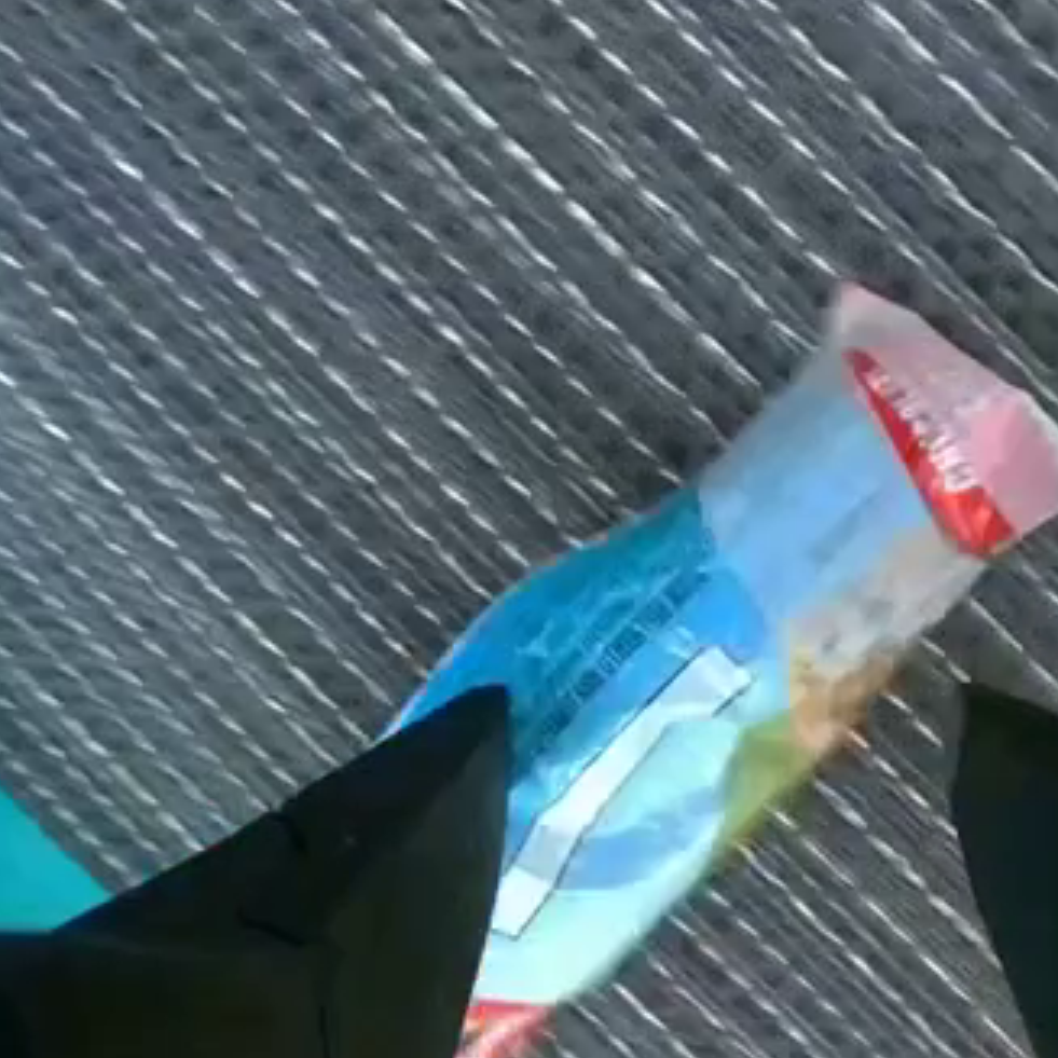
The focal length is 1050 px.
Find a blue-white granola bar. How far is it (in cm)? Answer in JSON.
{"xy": [771, 603], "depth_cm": 11.2}
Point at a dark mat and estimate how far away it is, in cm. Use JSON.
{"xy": [156, 328], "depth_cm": 15.0}
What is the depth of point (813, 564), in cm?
11.1
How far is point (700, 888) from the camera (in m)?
0.146
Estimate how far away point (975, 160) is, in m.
0.114
